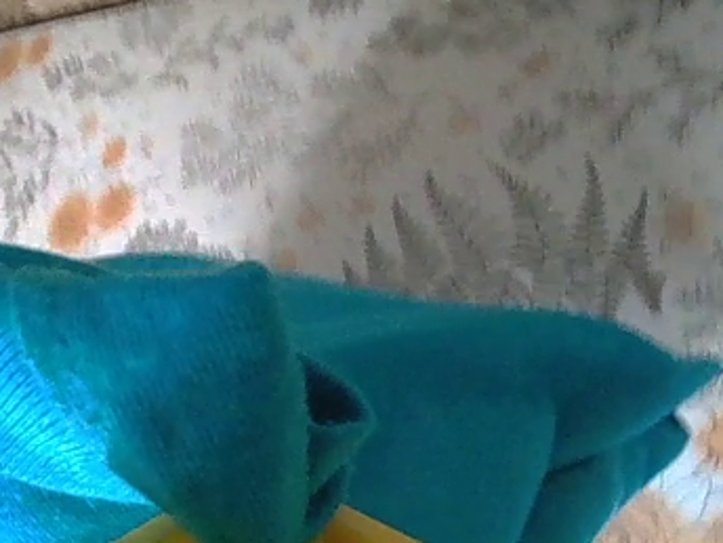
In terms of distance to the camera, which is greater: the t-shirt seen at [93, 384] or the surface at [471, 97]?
The surface at [471, 97]

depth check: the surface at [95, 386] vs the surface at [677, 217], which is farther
The surface at [677, 217]

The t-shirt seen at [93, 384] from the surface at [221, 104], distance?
42 centimeters

